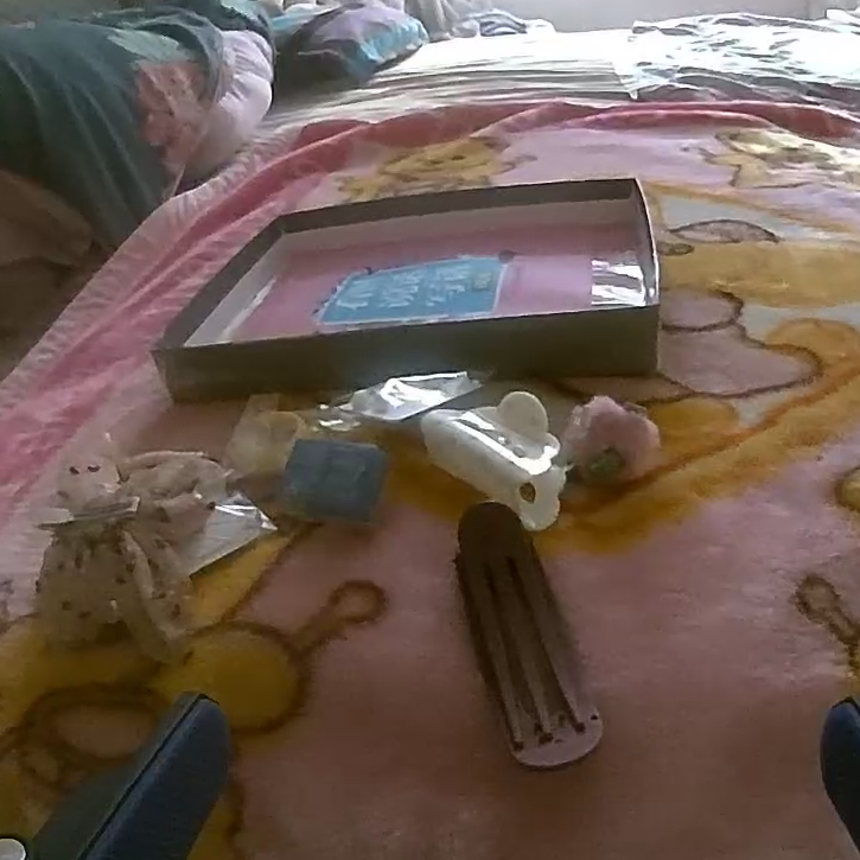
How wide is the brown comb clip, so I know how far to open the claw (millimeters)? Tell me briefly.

Around 33 mm across.

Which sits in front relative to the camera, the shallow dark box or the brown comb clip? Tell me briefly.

Should be the brown comb clip.

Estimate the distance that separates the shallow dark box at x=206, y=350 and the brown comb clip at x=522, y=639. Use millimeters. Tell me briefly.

Around 269 mm, point to point.

